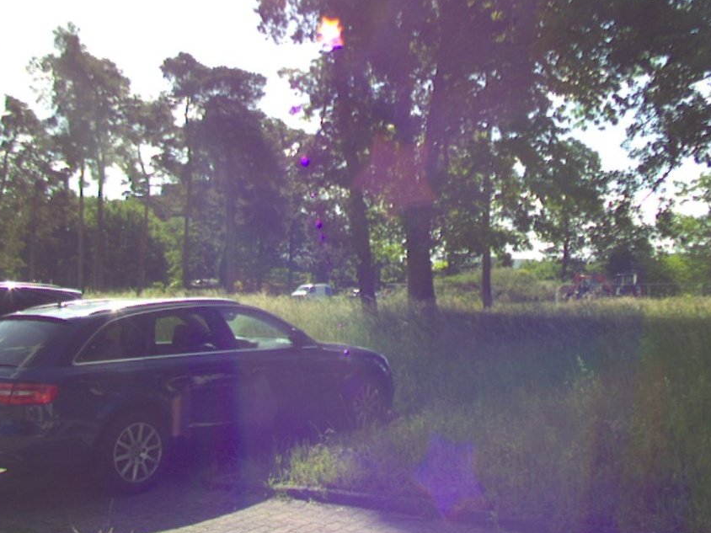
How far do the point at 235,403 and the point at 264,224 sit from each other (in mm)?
57760

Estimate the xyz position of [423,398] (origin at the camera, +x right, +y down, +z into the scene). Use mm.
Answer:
(764, 1464, 9550)

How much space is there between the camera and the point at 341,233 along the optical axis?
93.2ft

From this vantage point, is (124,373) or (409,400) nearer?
(124,373)

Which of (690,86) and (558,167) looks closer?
(690,86)

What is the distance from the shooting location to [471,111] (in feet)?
96.1

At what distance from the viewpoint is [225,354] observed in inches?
277

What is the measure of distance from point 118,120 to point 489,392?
61242 mm

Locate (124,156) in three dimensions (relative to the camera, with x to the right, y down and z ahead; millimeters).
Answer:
(-18916, -8773, 68228)

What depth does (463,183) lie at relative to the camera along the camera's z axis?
32.1m

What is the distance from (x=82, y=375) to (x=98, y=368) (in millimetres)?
119

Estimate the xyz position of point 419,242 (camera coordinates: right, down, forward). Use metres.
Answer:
(2.78, -0.99, 36.33)

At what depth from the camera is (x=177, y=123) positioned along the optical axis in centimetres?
6995

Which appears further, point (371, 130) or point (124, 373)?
point (371, 130)

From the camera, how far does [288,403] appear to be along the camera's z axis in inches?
291

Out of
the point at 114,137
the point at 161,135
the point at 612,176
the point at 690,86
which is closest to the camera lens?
the point at 690,86

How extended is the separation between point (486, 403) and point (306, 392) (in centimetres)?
168

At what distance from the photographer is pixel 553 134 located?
3077cm

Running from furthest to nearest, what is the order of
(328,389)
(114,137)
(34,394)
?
(114,137) > (328,389) > (34,394)

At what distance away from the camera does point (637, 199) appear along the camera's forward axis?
804 inches

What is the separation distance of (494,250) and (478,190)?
575 cm

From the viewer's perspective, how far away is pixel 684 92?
634 inches

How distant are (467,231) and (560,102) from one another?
7155 millimetres
